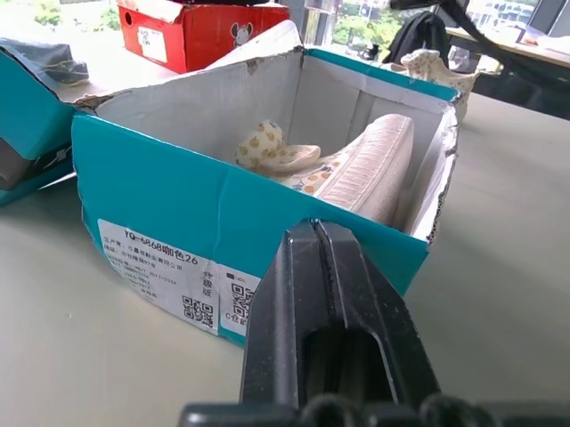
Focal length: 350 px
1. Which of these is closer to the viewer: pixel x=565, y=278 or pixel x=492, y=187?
The nearer one is pixel x=565, y=278.
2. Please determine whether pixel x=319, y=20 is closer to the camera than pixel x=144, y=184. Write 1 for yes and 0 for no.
0
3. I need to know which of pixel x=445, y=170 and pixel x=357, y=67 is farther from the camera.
Probably pixel x=357, y=67.
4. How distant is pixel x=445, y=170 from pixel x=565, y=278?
Around 17 cm, point to point.
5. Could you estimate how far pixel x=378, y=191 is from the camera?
The depth is 16 cm.
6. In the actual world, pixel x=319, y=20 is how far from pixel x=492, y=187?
The distance is about 47 cm.
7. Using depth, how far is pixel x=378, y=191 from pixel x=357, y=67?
That's roughly 16 cm.
